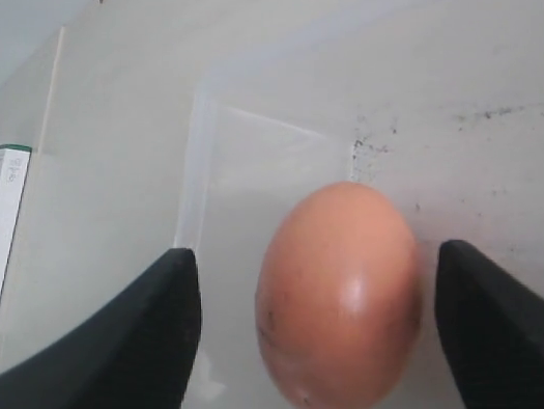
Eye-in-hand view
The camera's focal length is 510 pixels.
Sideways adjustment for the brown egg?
0.2 inches right.

